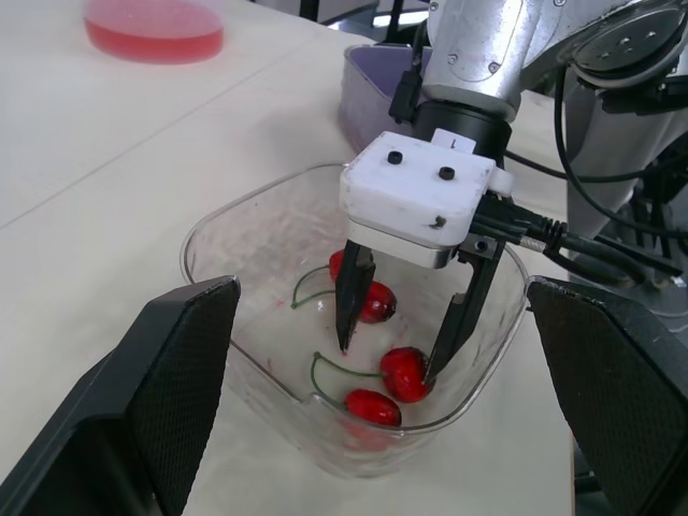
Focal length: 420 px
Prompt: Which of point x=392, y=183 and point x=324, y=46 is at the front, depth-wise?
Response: point x=392, y=183

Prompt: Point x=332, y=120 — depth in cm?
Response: 46.4 centimetres

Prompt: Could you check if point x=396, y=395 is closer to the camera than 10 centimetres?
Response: no

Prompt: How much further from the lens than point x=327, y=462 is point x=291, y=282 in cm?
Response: 8.1 centimetres

